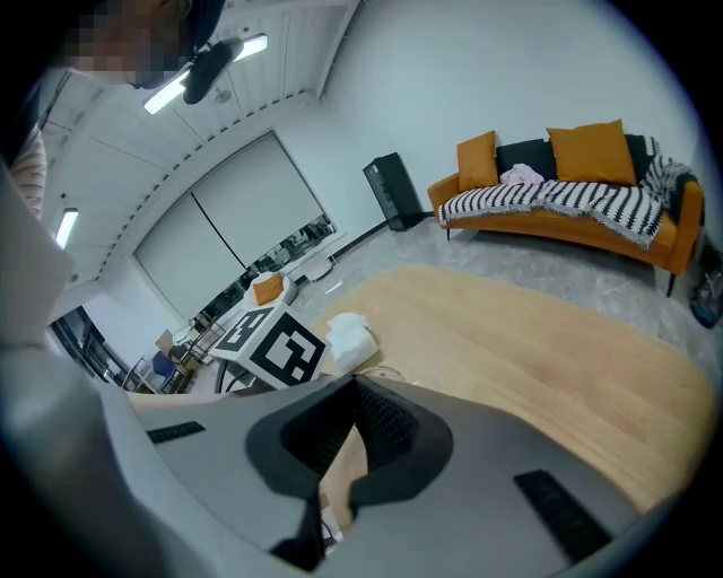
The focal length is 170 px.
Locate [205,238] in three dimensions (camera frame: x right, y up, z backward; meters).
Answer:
(-2.635, 0.946, -2.323)

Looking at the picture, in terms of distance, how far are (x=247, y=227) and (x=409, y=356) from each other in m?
3.237

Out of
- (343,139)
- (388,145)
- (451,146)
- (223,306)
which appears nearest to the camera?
(451,146)

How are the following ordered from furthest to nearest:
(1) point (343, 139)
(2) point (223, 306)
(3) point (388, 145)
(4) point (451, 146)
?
1. (2) point (223, 306)
2. (1) point (343, 139)
3. (3) point (388, 145)
4. (4) point (451, 146)

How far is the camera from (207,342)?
2.471 m

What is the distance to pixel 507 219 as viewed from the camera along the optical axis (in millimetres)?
797

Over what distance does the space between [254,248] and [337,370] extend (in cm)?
308.3

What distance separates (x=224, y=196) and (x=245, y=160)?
71.5 centimetres

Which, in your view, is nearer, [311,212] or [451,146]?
[451,146]

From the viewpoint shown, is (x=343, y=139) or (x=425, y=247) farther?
(x=343, y=139)

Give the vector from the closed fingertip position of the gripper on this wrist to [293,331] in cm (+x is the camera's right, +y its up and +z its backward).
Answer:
(-4.6, 2.1, -3.0)

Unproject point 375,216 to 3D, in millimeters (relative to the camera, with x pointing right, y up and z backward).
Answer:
(361, 1453, -3052)

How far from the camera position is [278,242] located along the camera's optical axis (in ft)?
9.276

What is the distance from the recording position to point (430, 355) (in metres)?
0.279

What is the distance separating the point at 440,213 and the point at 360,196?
6.597 feet

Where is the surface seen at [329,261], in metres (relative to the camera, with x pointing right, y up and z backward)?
(-0.426, 0.495, -2.624)

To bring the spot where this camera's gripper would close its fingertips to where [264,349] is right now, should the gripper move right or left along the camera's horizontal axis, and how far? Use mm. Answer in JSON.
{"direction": "left", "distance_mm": 60}

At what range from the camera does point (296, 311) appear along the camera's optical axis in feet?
6.774

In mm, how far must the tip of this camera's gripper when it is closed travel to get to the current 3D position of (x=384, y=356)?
246

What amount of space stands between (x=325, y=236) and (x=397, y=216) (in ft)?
4.655

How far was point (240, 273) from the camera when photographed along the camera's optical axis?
274.7cm

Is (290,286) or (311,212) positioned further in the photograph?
(311,212)

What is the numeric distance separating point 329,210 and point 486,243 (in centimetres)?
245.4

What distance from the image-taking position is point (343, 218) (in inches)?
114.03

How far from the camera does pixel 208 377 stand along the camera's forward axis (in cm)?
191.4

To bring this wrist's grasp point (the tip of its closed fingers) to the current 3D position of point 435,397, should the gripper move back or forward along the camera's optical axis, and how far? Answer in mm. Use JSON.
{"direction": "back", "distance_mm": 26}

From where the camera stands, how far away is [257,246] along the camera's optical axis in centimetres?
271.5
